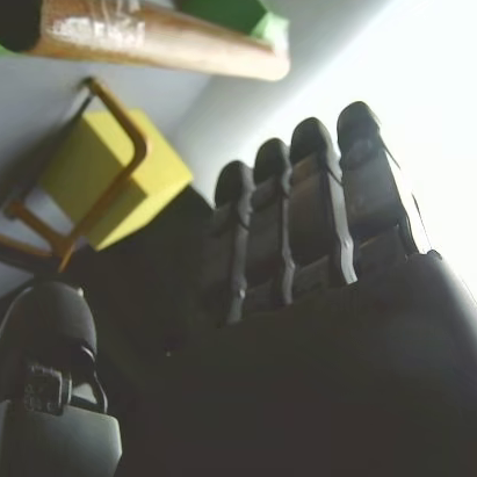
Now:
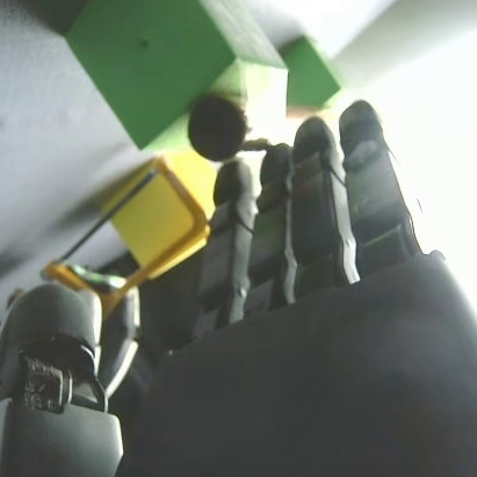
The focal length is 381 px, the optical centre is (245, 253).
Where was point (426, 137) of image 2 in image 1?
[388, 75]
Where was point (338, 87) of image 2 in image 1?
[265, 11]
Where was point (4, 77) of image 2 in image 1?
out of view
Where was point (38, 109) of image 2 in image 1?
out of view
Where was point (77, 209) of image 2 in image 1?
[1, 179]
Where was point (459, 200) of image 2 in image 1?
[430, 141]
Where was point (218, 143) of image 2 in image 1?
[23, 28]
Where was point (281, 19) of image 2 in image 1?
out of view
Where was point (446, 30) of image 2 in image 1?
out of view
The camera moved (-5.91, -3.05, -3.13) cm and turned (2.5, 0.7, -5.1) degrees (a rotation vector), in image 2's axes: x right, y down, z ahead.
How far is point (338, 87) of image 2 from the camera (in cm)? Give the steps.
In image 1: (265, 11)
Lens distortion: small
Corrected for the turn = (265, 11) rotated by (-2.5, -0.7, 5.1) degrees = (280, 36)
Shift in x = 280 - 338 = -58 px
Pixels from centre = 280 - 245 = 35 px
Depth = (focal length × move right - pixels from centre × move ahead) / shift = (381 × (-5.91) - 35 × (-3.13)) / (-58) = (-2251.71 - (-109.55)) / (-58) = -2142.16 / (-58) = 36.9 cm
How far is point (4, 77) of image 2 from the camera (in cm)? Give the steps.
In image 1: out of view, so can't triangulate
Estimated depth ≈ 17.2 cm
